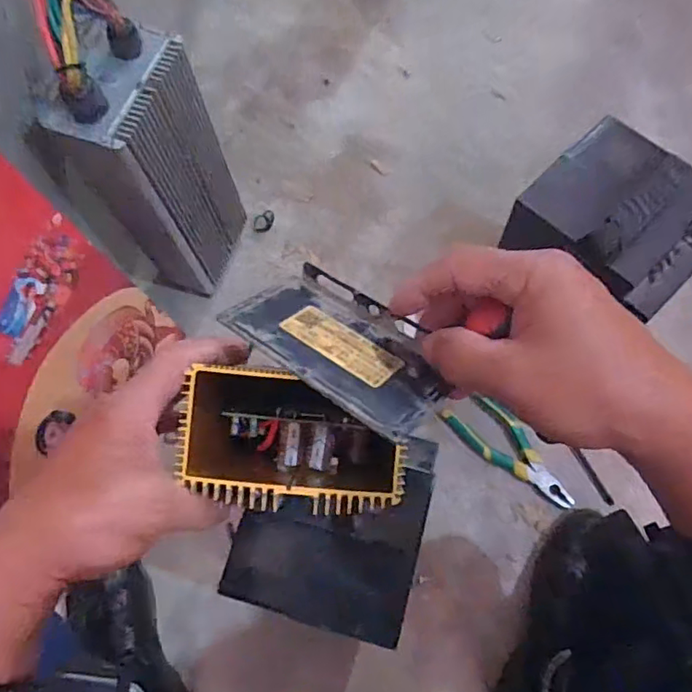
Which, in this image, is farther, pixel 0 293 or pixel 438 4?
pixel 438 4

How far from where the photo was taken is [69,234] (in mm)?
517

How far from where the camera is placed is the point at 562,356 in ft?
0.774

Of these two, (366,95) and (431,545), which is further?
(366,95)

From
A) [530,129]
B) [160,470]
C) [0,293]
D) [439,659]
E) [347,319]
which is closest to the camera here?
[160,470]

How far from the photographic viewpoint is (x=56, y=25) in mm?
454

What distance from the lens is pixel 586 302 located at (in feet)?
0.790

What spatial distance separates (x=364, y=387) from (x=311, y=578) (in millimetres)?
251

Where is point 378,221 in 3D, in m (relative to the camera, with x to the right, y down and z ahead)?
(0.048, -0.185, 0.834)

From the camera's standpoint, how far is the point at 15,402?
1.628ft

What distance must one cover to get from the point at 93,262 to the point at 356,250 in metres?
0.377

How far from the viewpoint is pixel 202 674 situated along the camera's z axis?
26.55 inches

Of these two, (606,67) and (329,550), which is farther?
(606,67)

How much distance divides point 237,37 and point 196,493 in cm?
82.3

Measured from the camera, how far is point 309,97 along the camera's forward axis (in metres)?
0.898

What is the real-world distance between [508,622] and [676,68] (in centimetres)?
91.5

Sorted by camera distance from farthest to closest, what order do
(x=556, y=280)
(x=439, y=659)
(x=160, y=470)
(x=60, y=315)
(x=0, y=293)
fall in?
1. (x=439, y=659)
2. (x=60, y=315)
3. (x=0, y=293)
4. (x=160, y=470)
5. (x=556, y=280)

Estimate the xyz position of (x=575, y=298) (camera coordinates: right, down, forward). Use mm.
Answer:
(99, -21, 241)

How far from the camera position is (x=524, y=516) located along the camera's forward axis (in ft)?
2.377

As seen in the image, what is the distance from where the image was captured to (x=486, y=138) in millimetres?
880

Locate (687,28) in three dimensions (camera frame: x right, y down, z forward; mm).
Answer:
(625, -579, 1020)

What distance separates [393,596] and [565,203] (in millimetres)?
401

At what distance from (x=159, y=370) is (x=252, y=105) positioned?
0.722 metres
